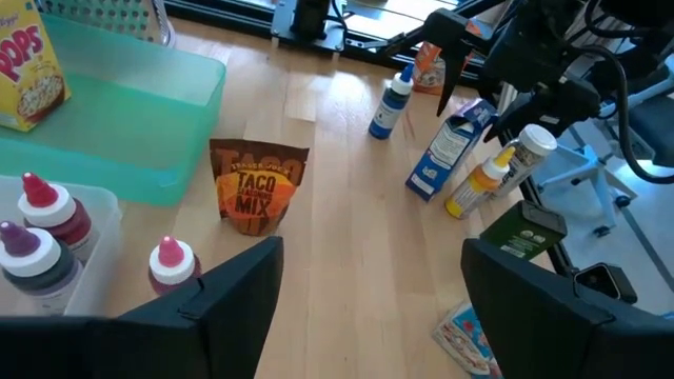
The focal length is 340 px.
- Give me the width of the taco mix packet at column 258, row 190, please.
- From the image, the width of the taco mix packet at column 258, row 190 is estimated at 7.0 centimetres.
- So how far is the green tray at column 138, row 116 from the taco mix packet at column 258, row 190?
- The segment joining the green tray at column 138, row 116 and the taco mix packet at column 258, row 190 has a length of 21.9 centimetres.
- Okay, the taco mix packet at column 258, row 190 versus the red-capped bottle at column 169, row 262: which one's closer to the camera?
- Measured from the camera, the closer of the taco mix packet at column 258, row 190 and the red-capped bottle at column 169, row 262 is the red-capped bottle.
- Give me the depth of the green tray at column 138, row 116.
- From the lens, the green tray at column 138, row 116 is about 41.3 centimetres away.
